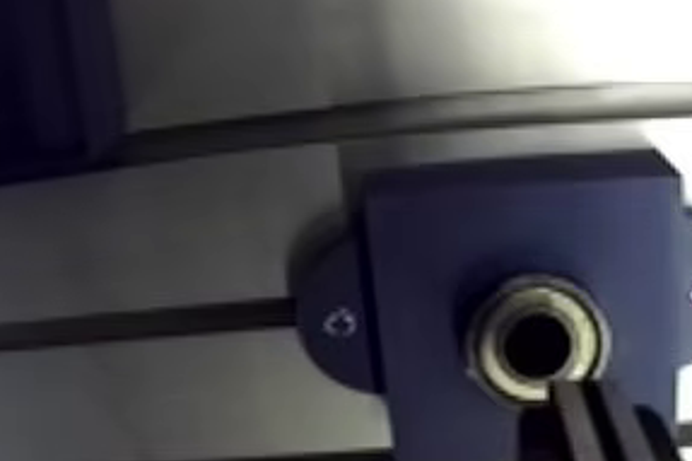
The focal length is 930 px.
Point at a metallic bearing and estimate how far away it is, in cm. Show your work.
Position in the image: (538, 329)
Edge pixels: (470, 368), (596, 308)
Span in the image = sqrt((596 - 470)^2 + (368 - 308)^2) = 140 px
Actual span ≈ 3.3 cm
Depth = focal length * actual span / span in the image = 930 * 3.3 / 140 = 21.9 cm
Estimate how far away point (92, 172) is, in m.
0.231
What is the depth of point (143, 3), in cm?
21.2
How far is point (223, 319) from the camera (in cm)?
25.5
